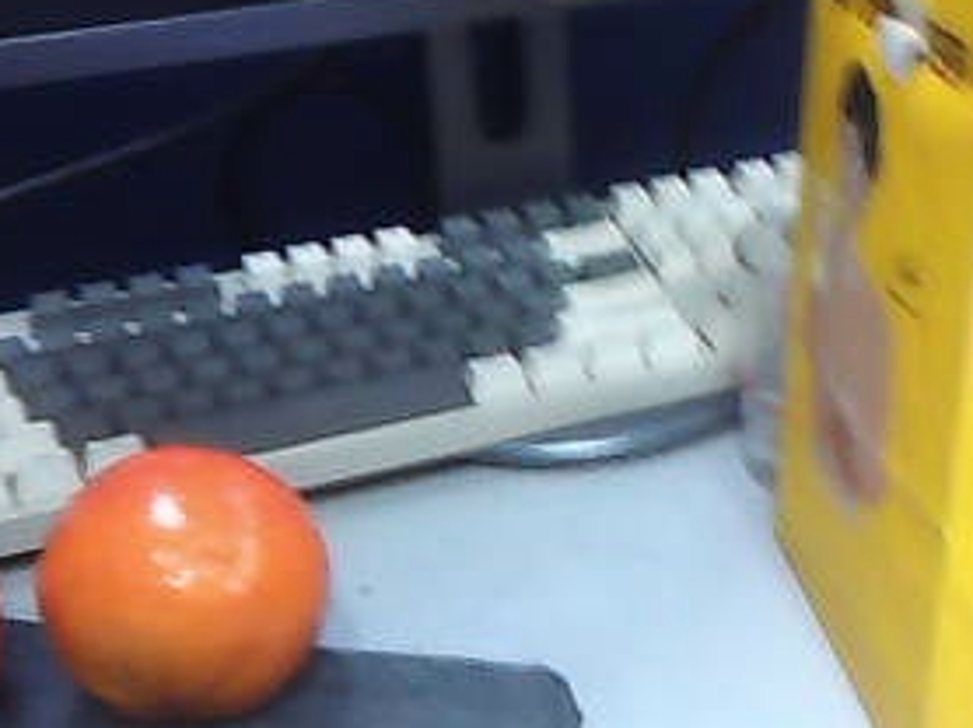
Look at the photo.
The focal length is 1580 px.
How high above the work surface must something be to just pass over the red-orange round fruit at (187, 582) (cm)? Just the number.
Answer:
9.7
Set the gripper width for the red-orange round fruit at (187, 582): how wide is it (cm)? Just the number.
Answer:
7.7
